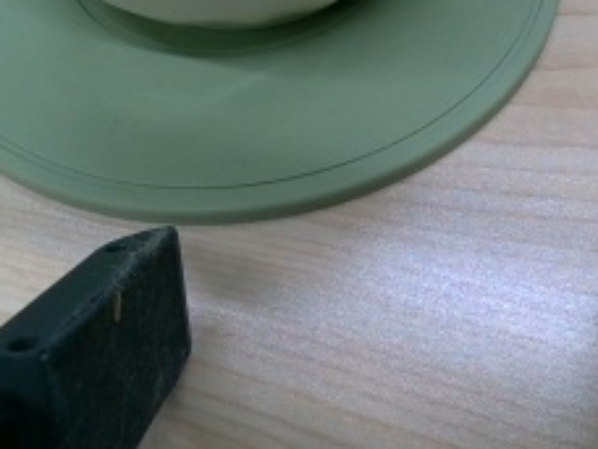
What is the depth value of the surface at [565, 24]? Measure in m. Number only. 0.129
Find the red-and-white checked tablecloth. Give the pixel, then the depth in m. Red-and-white checked tablecloth not found
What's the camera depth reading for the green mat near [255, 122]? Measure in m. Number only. 0.119
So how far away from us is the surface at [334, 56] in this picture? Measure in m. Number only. 0.126
